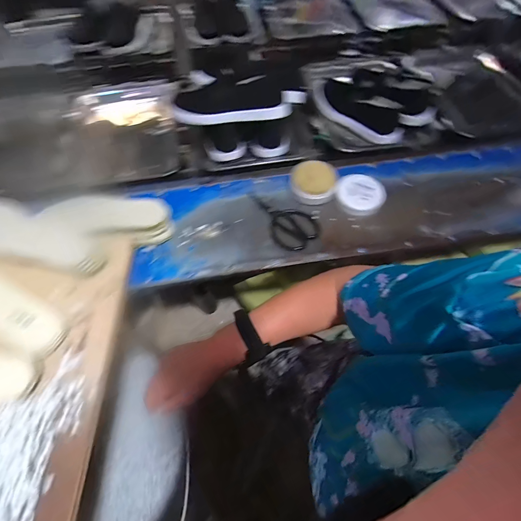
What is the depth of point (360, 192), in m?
0.643
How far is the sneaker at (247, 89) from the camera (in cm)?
64.2
